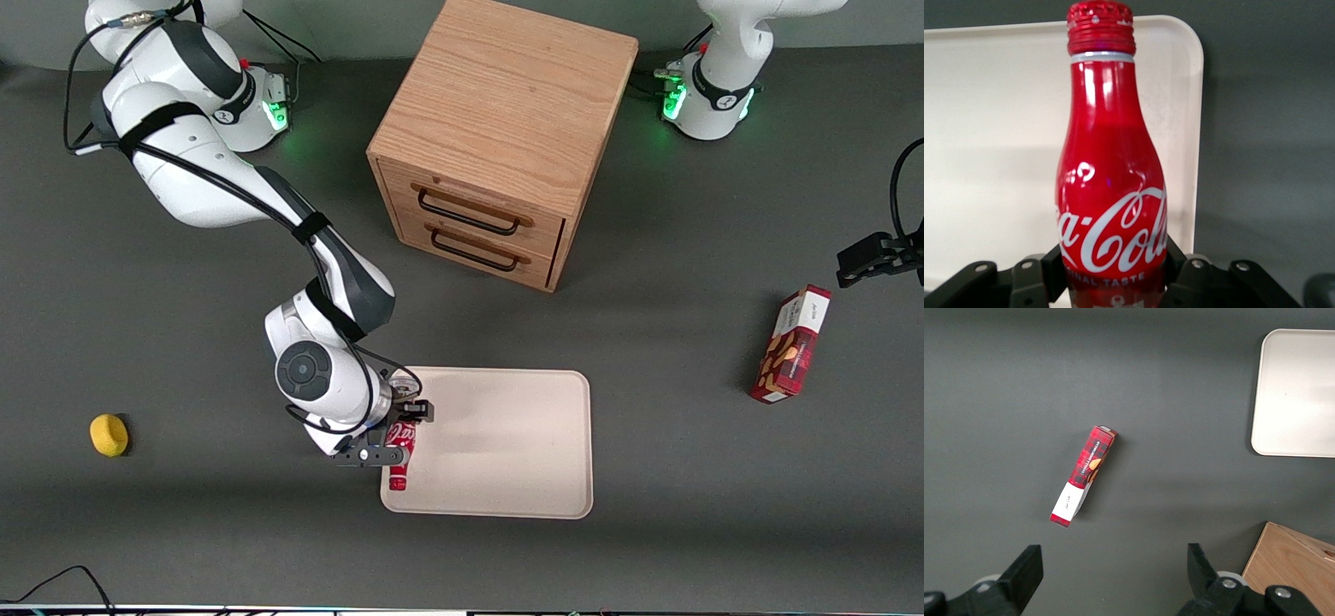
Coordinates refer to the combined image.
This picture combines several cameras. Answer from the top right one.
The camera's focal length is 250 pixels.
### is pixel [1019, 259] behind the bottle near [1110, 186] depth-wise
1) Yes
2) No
1)

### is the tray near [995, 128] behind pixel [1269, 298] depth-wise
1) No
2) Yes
2)

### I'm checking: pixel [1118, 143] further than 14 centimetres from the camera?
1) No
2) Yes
1)

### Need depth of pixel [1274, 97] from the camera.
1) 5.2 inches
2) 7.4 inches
2)

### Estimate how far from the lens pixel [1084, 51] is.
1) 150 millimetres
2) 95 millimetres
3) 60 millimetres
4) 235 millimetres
2)

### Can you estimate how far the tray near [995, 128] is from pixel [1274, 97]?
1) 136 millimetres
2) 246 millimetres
2)

